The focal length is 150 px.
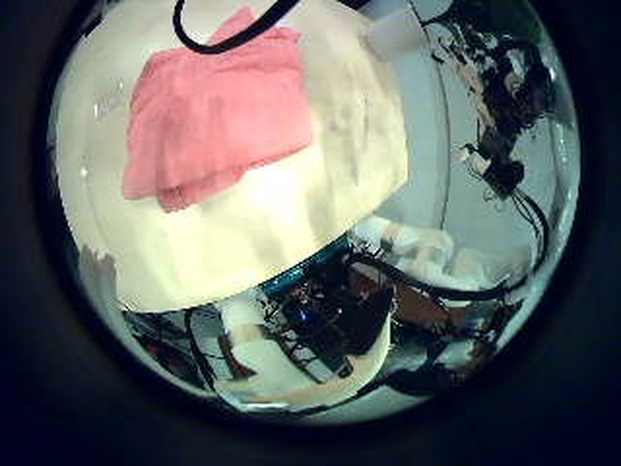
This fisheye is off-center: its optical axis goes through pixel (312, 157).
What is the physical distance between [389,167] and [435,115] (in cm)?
66.8

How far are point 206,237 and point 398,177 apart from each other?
0.68m

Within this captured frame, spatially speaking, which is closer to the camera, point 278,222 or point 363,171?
point 278,222

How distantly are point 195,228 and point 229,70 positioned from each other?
0.26m

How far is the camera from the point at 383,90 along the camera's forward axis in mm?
489

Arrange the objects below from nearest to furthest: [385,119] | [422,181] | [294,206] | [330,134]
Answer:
[294,206], [330,134], [385,119], [422,181]

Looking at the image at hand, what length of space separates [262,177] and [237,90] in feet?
0.50

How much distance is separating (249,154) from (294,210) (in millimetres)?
164

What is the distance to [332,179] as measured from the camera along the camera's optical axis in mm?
356

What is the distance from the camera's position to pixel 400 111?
579 millimetres

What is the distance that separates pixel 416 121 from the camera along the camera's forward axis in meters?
0.89

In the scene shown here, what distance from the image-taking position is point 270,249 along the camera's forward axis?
0.27 m

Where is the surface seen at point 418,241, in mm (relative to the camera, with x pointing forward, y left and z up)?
(300, -279, -224)

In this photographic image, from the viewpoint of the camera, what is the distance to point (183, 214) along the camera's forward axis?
17.8cm

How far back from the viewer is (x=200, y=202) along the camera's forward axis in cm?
19.7

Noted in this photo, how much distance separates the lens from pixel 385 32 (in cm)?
37.1

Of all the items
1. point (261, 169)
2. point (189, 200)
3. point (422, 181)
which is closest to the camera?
point (189, 200)

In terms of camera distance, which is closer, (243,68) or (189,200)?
(189,200)

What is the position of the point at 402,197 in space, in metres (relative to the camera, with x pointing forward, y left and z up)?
(1.117, -0.771, -0.340)

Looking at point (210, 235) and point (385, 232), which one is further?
point (385, 232)

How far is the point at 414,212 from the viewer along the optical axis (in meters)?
1.05

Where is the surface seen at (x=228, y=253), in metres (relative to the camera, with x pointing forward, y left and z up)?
(0.219, 0.159, -0.180)

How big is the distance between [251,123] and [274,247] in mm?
250
